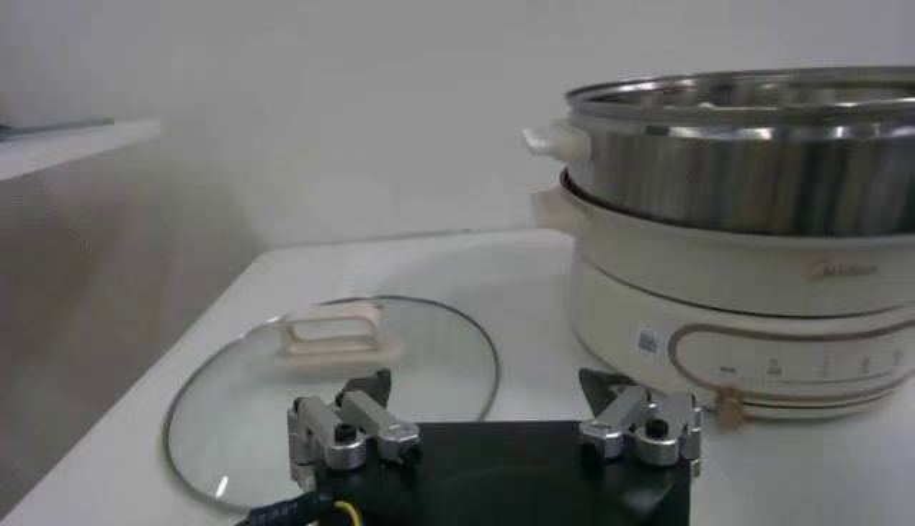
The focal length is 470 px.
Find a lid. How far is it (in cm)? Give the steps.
Location: (223, 435)
Edges: (165, 456), (480, 326)
Size in the image = √((480 - 165)² + (456 - 326)²) = 341 px
Actual size ≈ 28.8 cm
Distance from the camera = focal length · actual size / size in the image = 470 · 28.8 / 341 = 39.7 cm
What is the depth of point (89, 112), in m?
0.651
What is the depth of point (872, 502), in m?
0.280
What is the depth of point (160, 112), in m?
0.652
